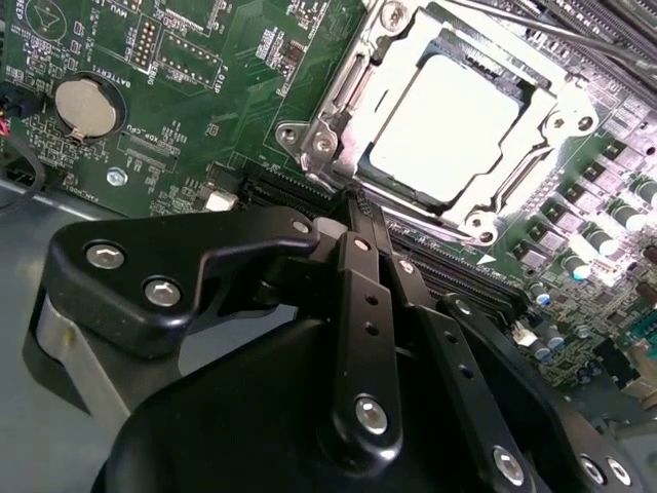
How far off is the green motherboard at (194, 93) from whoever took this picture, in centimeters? 14.3 centimeters
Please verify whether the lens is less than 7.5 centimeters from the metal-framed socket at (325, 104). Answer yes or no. No
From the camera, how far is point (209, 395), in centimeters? 6.4 centimeters
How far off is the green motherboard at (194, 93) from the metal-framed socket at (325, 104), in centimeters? 4.7 centimeters
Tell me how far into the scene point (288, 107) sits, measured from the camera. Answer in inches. 5.7 inches
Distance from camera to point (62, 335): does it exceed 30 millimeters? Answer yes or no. Yes
